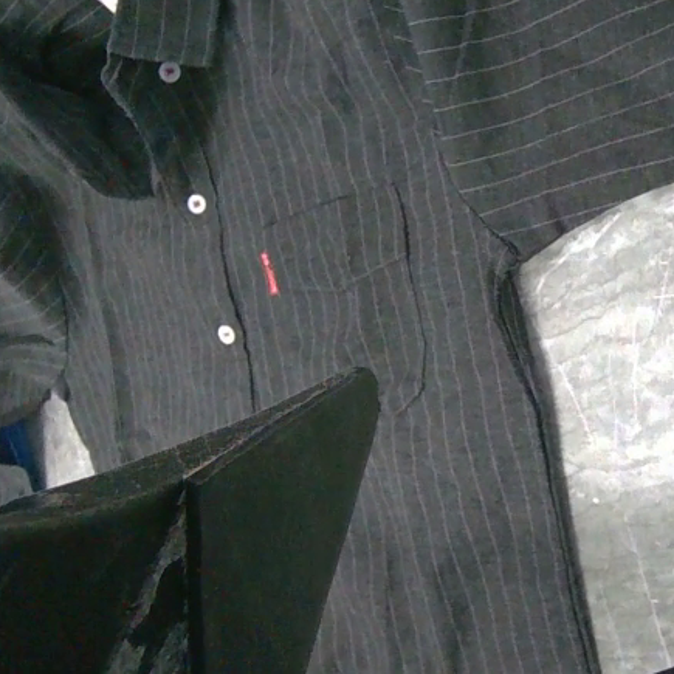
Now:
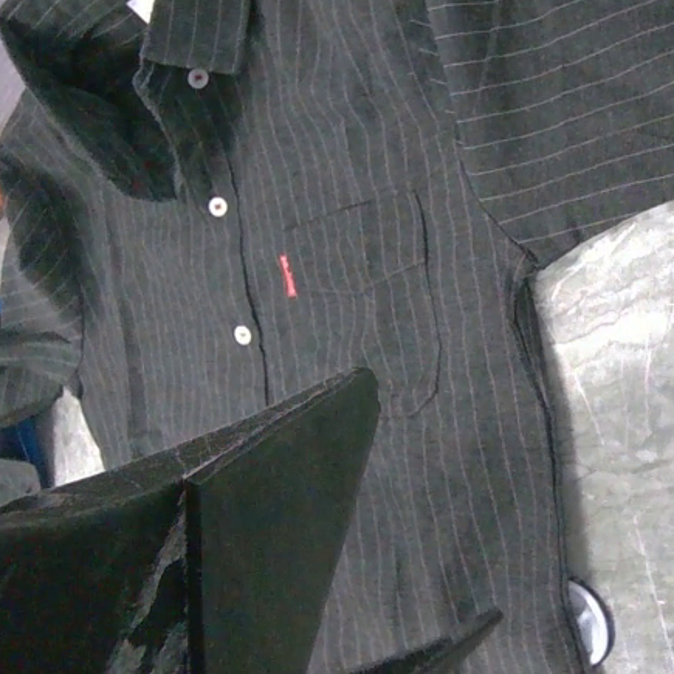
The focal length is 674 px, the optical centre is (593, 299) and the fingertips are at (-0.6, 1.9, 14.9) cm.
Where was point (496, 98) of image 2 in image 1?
[474, 85]
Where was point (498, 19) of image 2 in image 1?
[473, 3]
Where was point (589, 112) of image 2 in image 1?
[569, 98]
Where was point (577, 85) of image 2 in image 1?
[556, 71]
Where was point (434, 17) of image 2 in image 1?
[407, 2]
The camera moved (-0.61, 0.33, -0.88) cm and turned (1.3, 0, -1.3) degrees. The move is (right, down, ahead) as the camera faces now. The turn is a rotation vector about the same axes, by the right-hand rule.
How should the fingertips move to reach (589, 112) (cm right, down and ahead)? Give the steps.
In image 1: (569, 98)
Lens distortion: small
Corrected for the turn = (569, 98) rotated by (-1.3, 0, 1.3) degrees = (574, 114)
Shift in x = 574 - 589 = -15 px
Pixels from centre = 574 - 593 = -19 px
Depth = (focal length * move right - pixels from centre * move ahead) / shift = (674 * (-0.61) - (-19) * (-0.88)) / (-15) = (-411.14 - 16.72) / (-15) = -427.86 / (-15) = 28.5 cm
Right of the camera = (x - centre x) * depth / focal length = (589 - 593) * 28.5 / 674 = -0.2 cm
Down from the camera = (y - centre y) * depth / focal length = (112 - 299) * 28.5 / 674 = -7.9 cm
Offset = (right, down, depth) - fingertips = (-0.2, -7.9, 28.5) - (-0.6, 1.9, 14.9) = (0.4, -9.8, 13.6) cm
If I closed now, would that point be between the fingertips? no
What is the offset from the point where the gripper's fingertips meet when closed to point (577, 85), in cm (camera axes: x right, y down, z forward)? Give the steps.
In image 1: (556, 71)
Lens distortion: small
Corrected for the turn = (556, 71) rotated by (-1.3, 0, 1.3) degrees = (561, 87)
Shift in x = 561 - 577 = -16 px
Pixels from centre = 561 - 593 = -32 px
Depth = (focal length * move right - pixels from centre * move ahead) / shift = (674 * (-0.61) - (-32) * (-0.88)) / (-16) = (-411.14 - 28.16) / (-16) = -439.3 / (-16) = 27.5 cm
Right of the camera = (x - centre x) * depth / focal length = (577 - 593) * 27.5 / 674 = -0.7 cm
Down from the camera = (y - centre y) * depth / focal length = (85 - 299) * 27.5 / 674 = -8.7 cm
Offset = (right, down, depth) - fingertips = (-0.7, -8.7, 27.5) - (-0.6, 1.9, 14.9) = (-0.1, -10.6, 12.6) cm
If I closed now, would that point be between the fingertips? no
